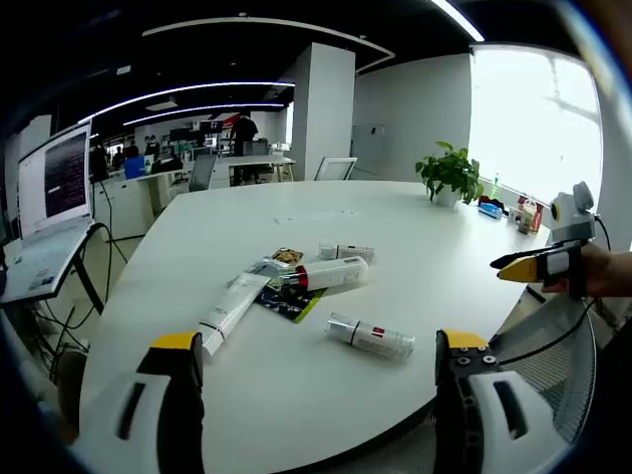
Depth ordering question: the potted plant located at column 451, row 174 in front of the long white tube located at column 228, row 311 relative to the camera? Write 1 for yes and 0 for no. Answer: 0
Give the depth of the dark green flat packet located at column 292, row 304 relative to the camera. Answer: approximately 32.8 centimeters
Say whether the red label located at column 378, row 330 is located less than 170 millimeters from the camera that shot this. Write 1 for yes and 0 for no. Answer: 0
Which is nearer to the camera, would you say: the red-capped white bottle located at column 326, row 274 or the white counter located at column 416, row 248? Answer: the red-capped white bottle
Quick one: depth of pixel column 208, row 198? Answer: approximately 87.3 centimeters
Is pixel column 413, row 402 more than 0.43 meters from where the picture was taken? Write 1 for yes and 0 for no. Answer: 0
